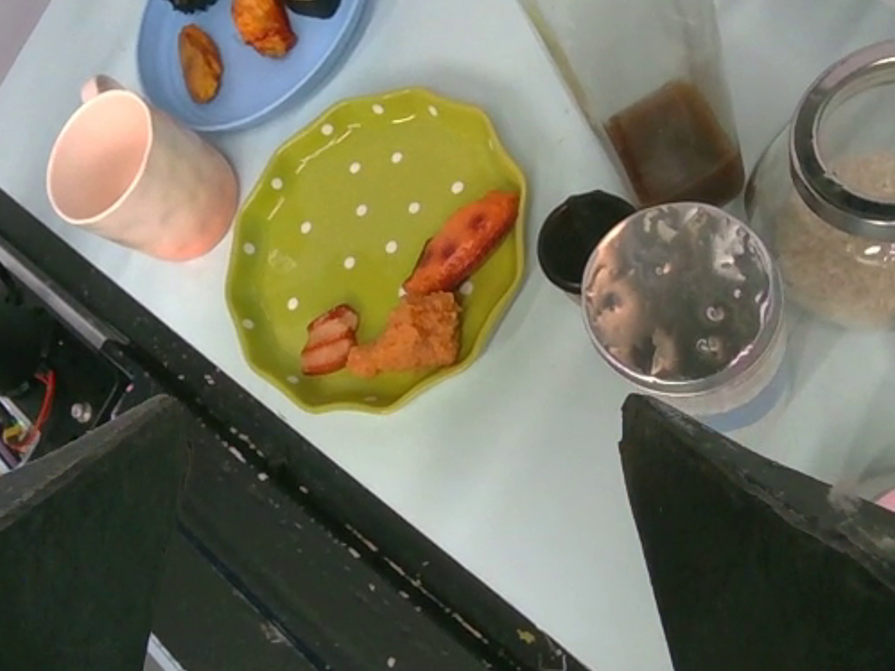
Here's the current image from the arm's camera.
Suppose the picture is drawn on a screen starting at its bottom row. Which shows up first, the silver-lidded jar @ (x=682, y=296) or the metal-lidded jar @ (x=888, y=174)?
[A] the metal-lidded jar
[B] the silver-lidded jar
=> [B]
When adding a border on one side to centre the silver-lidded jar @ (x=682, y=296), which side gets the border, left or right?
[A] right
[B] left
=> [A]
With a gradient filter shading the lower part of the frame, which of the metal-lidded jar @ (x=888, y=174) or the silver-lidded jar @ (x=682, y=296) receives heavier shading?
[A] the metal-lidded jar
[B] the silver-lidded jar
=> [B]
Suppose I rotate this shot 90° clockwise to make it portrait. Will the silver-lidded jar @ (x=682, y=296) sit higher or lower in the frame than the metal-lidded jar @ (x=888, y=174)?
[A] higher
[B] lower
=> [A]
